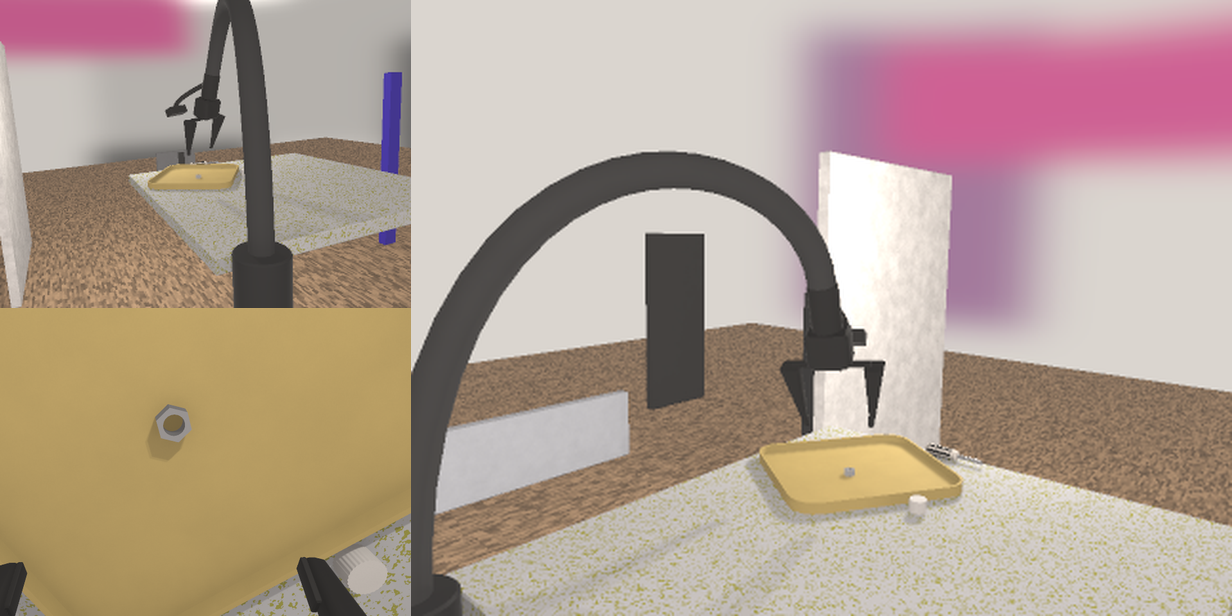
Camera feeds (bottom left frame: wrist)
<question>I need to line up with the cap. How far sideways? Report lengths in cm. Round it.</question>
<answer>12 cm to the right</answer>
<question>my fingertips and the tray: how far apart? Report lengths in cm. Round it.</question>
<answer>9 cm</answer>
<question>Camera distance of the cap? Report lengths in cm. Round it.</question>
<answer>22 cm</answer>
